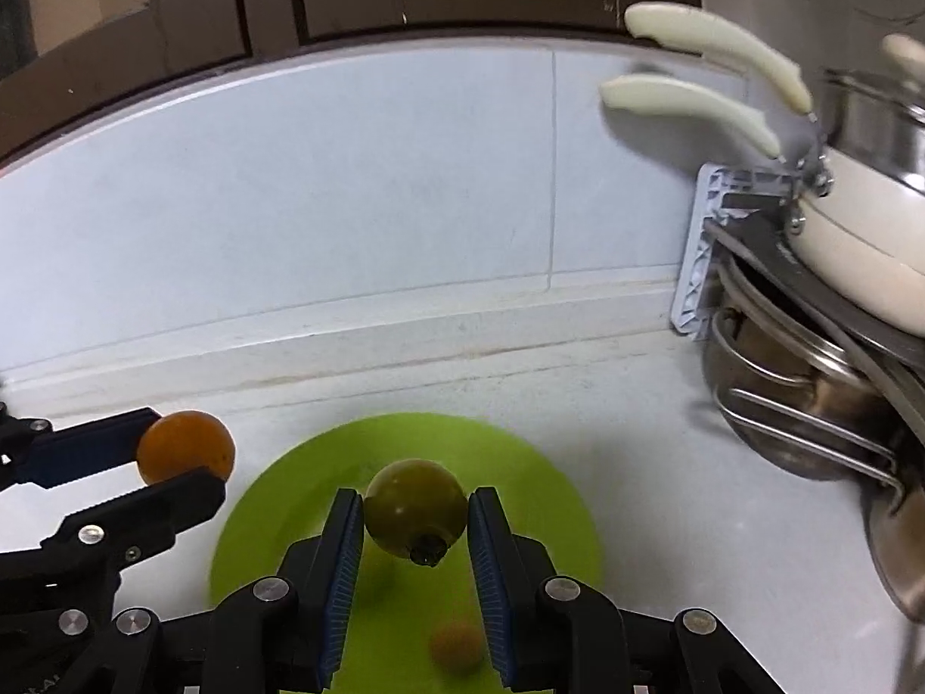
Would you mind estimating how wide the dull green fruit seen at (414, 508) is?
1.1 in
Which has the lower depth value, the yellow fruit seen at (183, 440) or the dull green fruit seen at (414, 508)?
the dull green fruit
